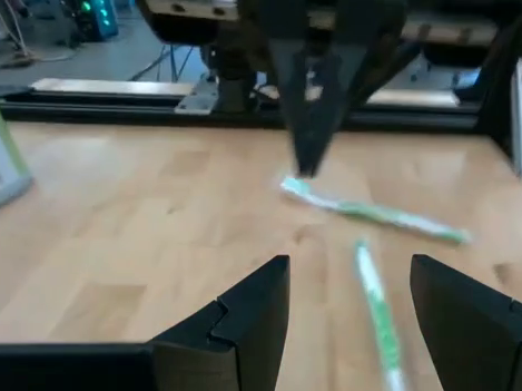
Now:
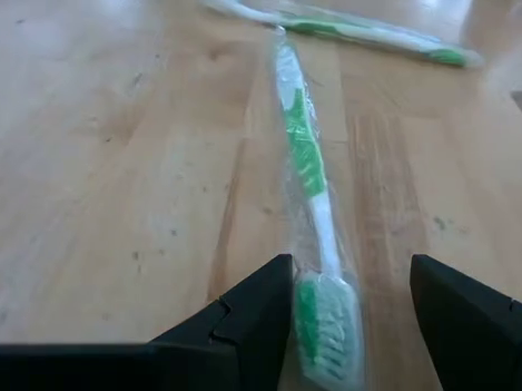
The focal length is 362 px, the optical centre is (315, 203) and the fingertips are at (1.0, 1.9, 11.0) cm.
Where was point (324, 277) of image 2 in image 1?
out of view
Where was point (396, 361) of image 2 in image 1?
out of view
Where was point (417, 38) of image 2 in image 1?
[428, 223]
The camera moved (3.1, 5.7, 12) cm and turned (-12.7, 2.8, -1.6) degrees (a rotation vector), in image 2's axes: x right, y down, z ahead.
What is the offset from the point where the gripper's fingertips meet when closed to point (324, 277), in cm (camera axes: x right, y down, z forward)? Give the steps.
Same point in image 1: out of view, so can't triangulate
Estimated depth ≈ 9.7 cm
Right of the camera = (x - centre x) × depth / focal length = (324 - 315) × 9.7 / 362 = 0.2 cm
Down from the camera = (y - centre y) × depth / focal length = (277 - 203) × 9.7 / 362 = 2.0 cm
From the fingertips = (right, down, depth) - fingertips = (0.2, 2.0, 9.7) - (1.0, 1.9, 11.0) = (-0.8, 0.1, -1.3) cm
Would closing now pinch that exact spot? yes
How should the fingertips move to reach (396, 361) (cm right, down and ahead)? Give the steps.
Same point in image 1: out of view, so can't triangulate
Estimated depth ≈ 9.4 cm
Right of the camera = (x - centre x) × depth / focal length = (396 - 315) × 9.4 / 362 = 2.1 cm
Down from the camera = (y - centre y) × depth / focal length = (361 - 203) × 9.4 / 362 = 4.1 cm
From the fingertips = (right, down, depth) - fingertips = (2.1, 4.1, 9.4) - (1.0, 1.9, 11.0) = (1.1, 2.2, -1.6) cm
Would closing now pinch that exact spot? maybe
